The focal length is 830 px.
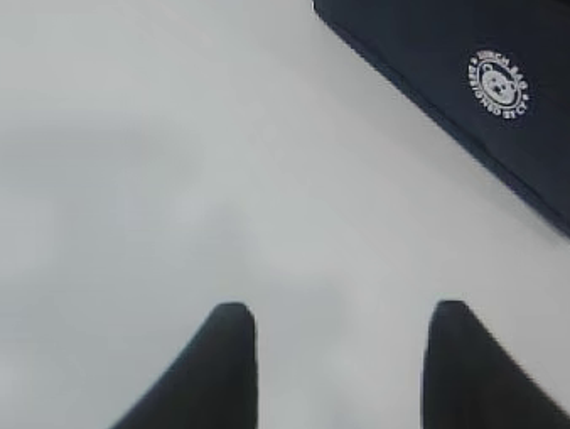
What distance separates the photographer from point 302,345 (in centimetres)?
33.5

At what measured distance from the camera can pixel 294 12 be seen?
43.5 centimetres

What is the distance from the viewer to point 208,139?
0.392 metres

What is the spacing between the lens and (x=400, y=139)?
387 mm

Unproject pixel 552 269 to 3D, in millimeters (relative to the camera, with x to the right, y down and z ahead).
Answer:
(113, 23, 348)

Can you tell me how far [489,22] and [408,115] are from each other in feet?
0.245

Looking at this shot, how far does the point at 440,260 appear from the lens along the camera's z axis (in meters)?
0.353

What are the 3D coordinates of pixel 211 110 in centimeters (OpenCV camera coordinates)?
(-3.6, -5.0, 40.2)

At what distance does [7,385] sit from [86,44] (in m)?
0.181

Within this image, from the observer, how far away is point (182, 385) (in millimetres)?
95

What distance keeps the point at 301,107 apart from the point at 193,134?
54mm

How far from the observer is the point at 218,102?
0.404 metres

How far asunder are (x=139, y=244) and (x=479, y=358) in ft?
0.908

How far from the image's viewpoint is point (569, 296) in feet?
1.121

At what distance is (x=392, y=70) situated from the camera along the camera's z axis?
1.335ft

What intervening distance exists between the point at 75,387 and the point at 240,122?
0.141 metres

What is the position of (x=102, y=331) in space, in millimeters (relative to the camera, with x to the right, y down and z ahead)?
(-73, 46, 342)

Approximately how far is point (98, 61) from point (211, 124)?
0.073m
